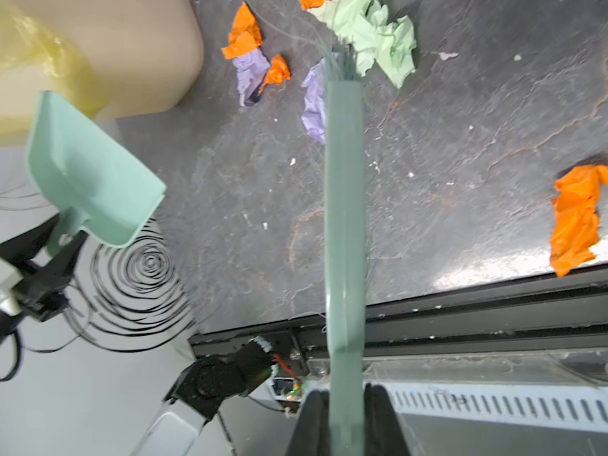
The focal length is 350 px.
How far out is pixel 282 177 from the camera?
46.3 cm

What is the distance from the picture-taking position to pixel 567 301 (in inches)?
10.08

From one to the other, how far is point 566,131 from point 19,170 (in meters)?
0.911

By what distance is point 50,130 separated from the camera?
405mm

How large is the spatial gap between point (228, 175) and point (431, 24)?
366 mm

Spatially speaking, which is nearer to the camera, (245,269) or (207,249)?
(245,269)

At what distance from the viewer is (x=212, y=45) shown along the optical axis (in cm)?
49.0

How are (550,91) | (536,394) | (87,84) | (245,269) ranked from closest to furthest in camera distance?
(550,91), (536,394), (87,84), (245,269)

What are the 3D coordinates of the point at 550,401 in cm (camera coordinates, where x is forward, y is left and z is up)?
(28.6, -21.5, -14.2)

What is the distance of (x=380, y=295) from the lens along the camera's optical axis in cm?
39.8

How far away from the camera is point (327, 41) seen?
352 mm

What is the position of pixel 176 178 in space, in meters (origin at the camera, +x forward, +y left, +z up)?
(0.677, 0.233, 0.088)

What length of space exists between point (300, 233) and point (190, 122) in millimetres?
275

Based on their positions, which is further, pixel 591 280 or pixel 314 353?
pixel 314 353

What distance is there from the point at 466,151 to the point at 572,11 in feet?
0.370

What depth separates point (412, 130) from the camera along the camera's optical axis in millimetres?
311

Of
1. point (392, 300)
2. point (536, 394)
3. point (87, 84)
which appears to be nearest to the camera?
point (536, 394)

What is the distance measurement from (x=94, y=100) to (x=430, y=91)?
392 mm

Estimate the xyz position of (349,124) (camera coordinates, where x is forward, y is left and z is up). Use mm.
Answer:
(83, -11, 24)

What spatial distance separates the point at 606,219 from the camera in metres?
0.224

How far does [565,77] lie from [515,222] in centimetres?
10.8

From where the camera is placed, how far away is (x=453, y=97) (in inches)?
10.89

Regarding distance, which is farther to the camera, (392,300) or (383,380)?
(383,380)
